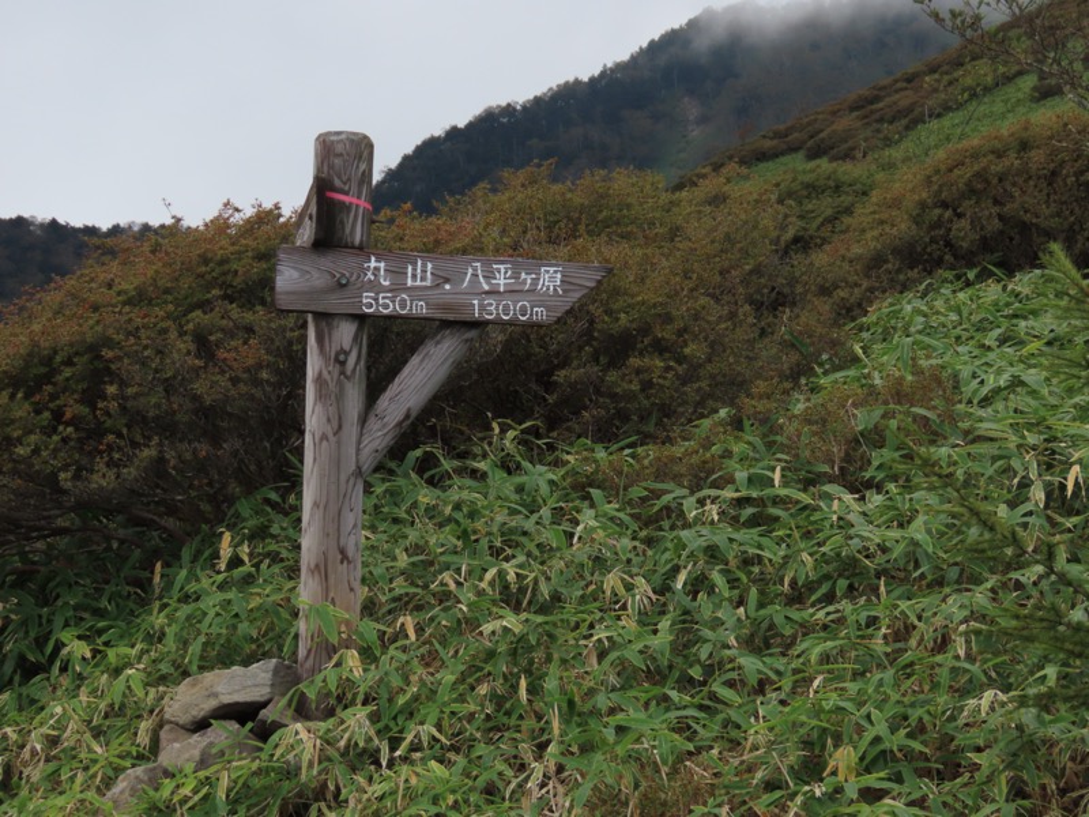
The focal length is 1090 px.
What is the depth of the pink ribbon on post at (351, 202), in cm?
483.6
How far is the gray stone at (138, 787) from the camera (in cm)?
423.0
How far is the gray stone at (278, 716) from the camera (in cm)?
444.9
